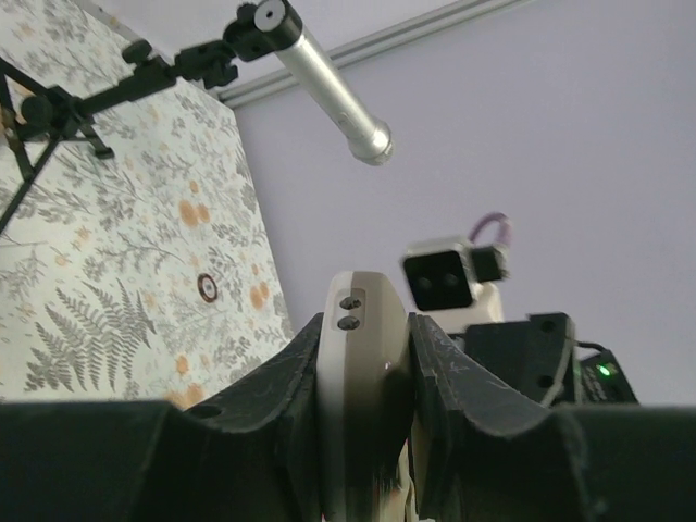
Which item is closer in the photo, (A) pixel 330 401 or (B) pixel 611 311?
(A) pixel 330 401

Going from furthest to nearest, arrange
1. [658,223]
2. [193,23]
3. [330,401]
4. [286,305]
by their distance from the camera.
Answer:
[286,305] → [658,223] → [193,23] → [330,401]

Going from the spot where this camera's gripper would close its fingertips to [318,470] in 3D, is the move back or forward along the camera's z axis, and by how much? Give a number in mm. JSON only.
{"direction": "back", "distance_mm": 53}

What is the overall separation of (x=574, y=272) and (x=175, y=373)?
62.8 cm

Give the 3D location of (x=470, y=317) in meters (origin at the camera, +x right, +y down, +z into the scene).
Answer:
(0.075, 0.034, 0.282)

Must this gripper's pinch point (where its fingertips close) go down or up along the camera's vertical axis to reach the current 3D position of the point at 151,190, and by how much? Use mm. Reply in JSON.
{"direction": "up", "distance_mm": 104}

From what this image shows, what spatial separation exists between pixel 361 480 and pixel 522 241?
2.484 feet

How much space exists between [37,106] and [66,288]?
0.490ft

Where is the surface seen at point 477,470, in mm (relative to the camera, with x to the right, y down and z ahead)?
(14, 23, 50)

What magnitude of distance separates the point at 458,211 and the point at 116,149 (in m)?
0.531

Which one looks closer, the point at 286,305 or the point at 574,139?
the point at 574,139

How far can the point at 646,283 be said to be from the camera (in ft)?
2.405

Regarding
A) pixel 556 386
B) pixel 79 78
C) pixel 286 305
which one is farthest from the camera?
pixel 286 305

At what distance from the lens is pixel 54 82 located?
480mm

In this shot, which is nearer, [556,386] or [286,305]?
[556,386]

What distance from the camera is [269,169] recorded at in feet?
2.979

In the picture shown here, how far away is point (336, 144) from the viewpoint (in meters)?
0.876

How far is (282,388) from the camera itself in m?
0.087

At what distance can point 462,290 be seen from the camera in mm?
280

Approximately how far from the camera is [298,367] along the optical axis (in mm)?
99

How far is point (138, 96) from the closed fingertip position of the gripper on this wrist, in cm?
31.5

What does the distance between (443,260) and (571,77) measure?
0.672 m

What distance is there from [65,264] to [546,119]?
732 mm

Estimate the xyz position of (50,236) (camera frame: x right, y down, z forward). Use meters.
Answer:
(-0.254, -0.021, 0.419)

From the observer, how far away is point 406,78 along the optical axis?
846mm

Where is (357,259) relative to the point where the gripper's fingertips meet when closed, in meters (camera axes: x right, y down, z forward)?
(0.009, -0.023, 0.711)

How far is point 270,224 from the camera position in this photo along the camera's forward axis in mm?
903
